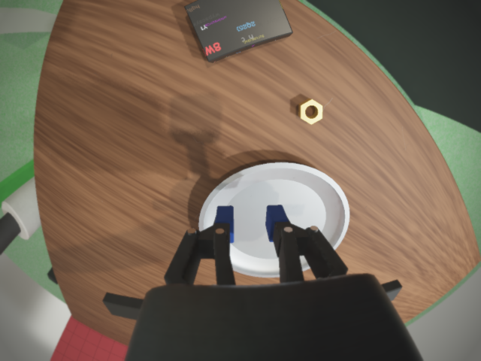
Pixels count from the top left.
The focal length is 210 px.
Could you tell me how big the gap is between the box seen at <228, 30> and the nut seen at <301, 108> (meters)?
0.048 m

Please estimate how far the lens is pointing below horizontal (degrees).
61 deg

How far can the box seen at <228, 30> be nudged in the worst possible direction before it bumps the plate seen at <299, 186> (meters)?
0.080 m

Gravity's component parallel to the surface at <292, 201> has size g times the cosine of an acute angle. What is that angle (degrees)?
90 deg

